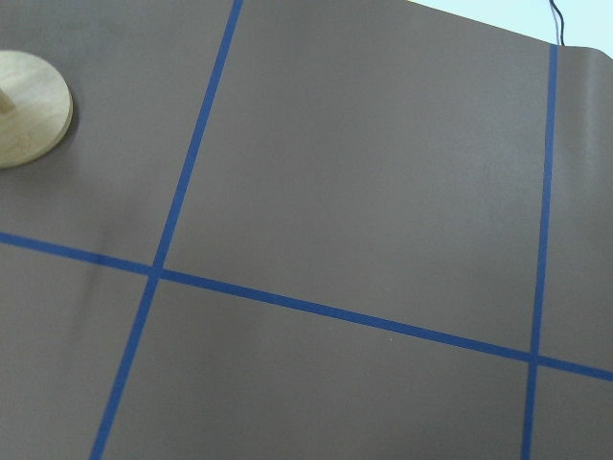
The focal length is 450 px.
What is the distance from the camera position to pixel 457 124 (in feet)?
1.70

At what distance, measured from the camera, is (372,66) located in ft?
1.70

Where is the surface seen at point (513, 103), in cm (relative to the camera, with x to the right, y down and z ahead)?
(25.0, -15.6, 53.8)

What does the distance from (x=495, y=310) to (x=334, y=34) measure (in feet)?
1.18

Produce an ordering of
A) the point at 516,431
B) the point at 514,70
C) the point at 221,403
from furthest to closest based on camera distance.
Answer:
the point at 514,70 → the point at 516,431 → the point at 221,403

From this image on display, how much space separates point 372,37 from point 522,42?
0.20m

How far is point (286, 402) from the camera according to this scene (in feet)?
1.38

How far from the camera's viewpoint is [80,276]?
16.47 inches

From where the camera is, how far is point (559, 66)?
561 mm

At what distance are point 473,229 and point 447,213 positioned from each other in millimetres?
34

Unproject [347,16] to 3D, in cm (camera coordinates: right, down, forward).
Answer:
(4.8, -25.7, 53.0)

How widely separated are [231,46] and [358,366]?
0.37 m

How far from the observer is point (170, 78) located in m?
0.48

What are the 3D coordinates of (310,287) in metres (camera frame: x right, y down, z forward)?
(0.004, 0.055, 0.449)

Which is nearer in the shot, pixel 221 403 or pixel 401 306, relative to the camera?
pixel 221 403

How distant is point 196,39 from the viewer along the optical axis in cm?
49.2

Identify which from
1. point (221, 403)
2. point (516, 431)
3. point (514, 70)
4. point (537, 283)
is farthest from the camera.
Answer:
point (514, 70)

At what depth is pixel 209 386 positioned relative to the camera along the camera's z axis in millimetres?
414

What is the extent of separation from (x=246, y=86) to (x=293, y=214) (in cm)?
15.2

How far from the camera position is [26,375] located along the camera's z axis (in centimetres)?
39.2

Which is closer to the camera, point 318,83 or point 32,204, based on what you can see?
point 32,204

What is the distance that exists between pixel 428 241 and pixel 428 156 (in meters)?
0.10

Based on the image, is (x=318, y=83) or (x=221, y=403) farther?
(x=318, y=83)
